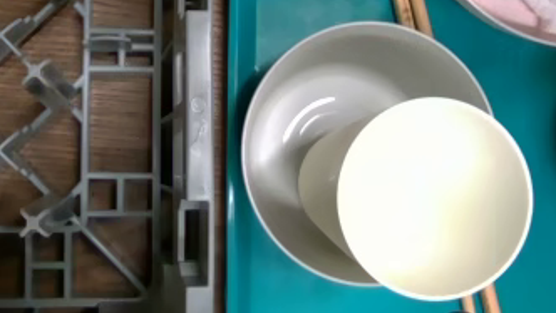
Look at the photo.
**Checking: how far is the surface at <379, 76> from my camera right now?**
Estimated at 29.3 centimetres.

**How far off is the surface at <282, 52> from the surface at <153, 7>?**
About 7.3 centimetres apart.

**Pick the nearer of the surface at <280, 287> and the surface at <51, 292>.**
Pretty sure it's the surface at <51, 292>.

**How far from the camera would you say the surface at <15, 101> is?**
About 25.9 centimetres from the camera.

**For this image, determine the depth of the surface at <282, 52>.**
Close to 29.6 centimetres.

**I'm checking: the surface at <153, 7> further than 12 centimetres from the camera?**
yes

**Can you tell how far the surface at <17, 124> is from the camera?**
That's 25.9 centimetres.

